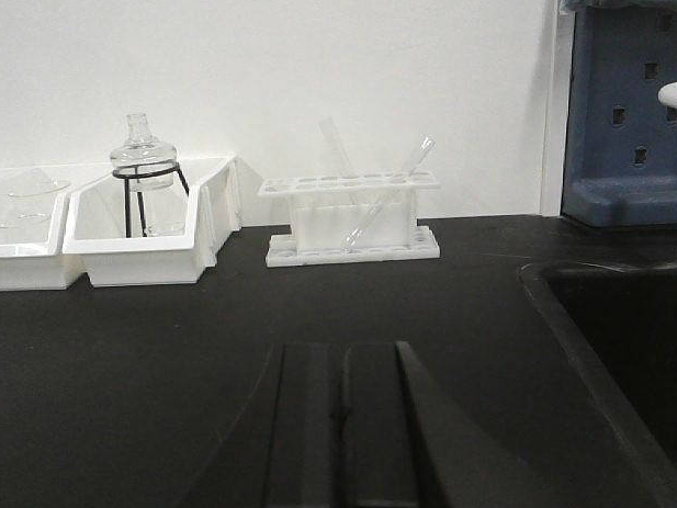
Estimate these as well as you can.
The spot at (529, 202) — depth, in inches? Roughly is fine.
32 in
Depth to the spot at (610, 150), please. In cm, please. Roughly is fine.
74 cm
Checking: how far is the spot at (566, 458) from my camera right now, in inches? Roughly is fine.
14 in
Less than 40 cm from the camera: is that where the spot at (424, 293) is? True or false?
false
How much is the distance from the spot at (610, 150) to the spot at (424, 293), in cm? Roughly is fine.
37 cm
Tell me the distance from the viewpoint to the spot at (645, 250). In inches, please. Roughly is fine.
26 in
